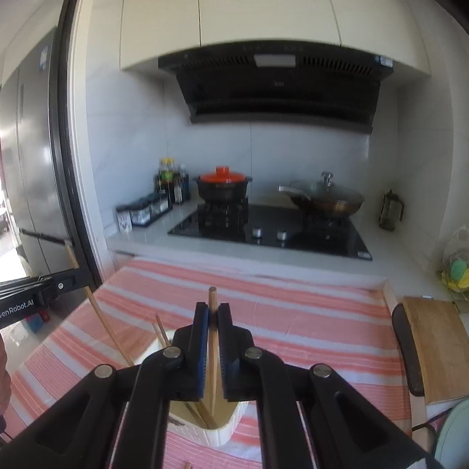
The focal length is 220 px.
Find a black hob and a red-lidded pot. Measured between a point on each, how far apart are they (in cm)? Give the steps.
Black hob: pixel (282, 233), depth ≈ 73.4 cm
Red-lidded pot: pixel (222, 186), depth ≈ 82.8 cm
Difference across the image ≈ 27.6 cm
Depth difference = 82.8 − 73.4 = 9.4 cm
Total distance = √(difference across the image² + depth difference²) = √(27.6² + 9.4²) = 29.2 cm
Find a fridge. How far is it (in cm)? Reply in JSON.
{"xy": [45, 219], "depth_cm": 87.7}
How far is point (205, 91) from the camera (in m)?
0.809
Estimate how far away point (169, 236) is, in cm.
82.2
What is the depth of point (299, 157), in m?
0.962
